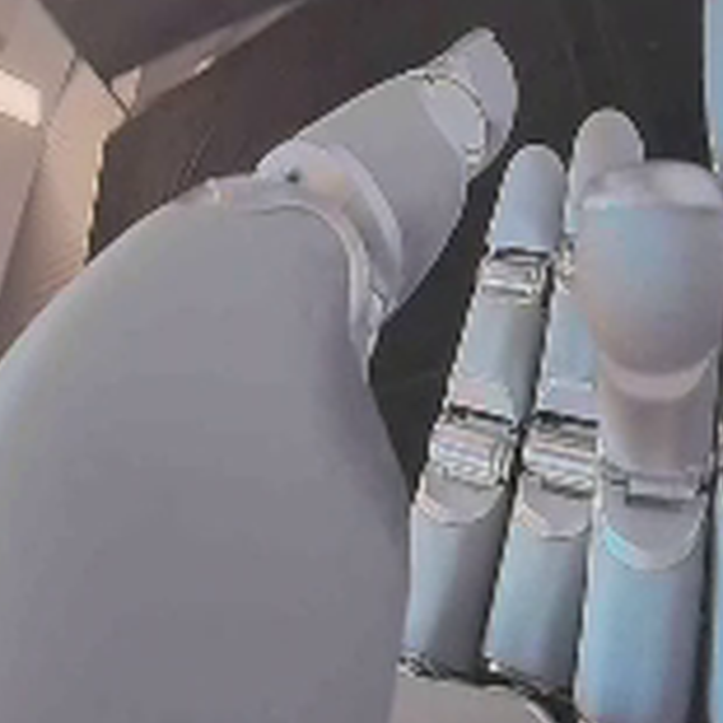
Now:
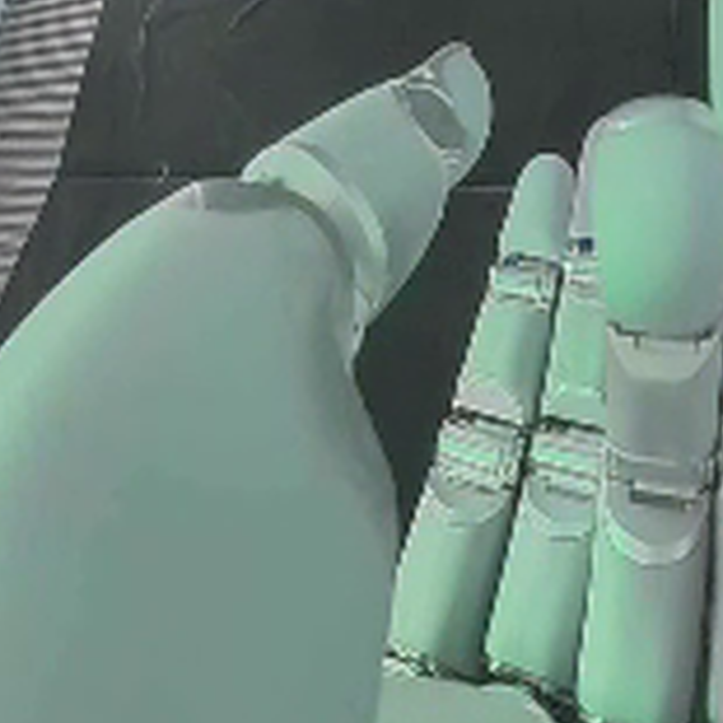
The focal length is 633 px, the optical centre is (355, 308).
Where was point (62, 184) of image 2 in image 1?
hidden
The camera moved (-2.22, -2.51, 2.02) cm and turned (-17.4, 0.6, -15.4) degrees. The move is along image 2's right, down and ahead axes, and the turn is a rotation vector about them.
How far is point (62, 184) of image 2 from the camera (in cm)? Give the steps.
In image 1: hidden, so can't triangulate
Depth by eye ≈ 104.3 cm
